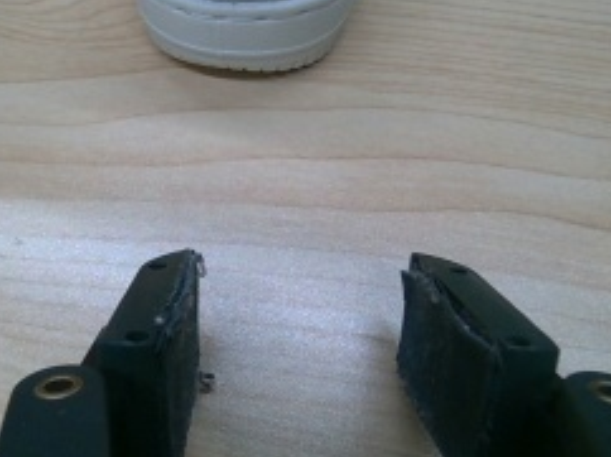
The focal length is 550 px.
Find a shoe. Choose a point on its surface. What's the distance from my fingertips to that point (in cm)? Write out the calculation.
Where the fingertips would meet: pixel (300, 309), depth ≈ 11.2 cm
Shoe: pixel (233, 21), depth ≈ 12.7 cm
Forward = object depth − fingertip depth = 12.7 − 11.2 = 1.5 cm
Right of the fingertips ≈ -1.4 cm
Down from the fingertips ≈ -6.6 cm
Straight-line distance = √(forward² + right² + down²) = √(1.5² + (-1.4)² + (-6.6)²) = 6.9 cm
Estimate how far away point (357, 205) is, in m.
0.13
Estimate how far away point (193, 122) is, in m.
0.14
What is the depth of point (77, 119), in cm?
13.9
